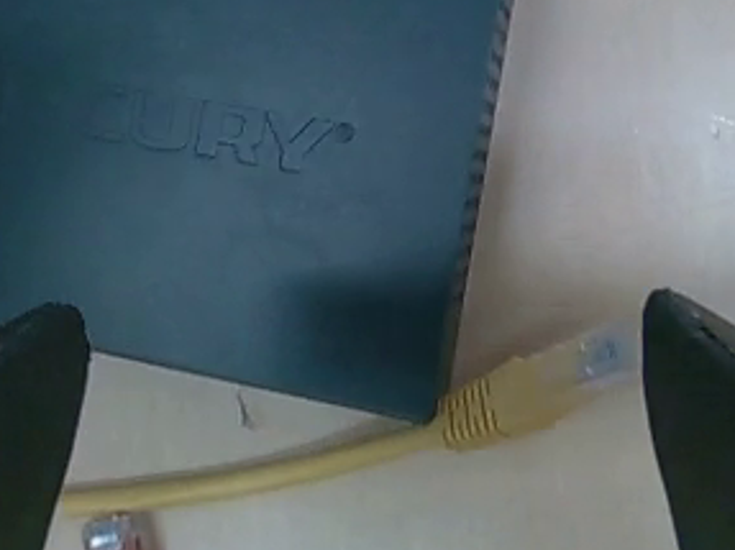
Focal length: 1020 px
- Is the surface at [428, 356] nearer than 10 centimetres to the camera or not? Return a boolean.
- false
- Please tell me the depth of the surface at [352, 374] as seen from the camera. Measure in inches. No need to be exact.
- Maybe 8 inches.
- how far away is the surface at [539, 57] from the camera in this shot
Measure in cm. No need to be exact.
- 22 centimetres.
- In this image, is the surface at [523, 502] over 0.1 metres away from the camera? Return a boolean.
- true
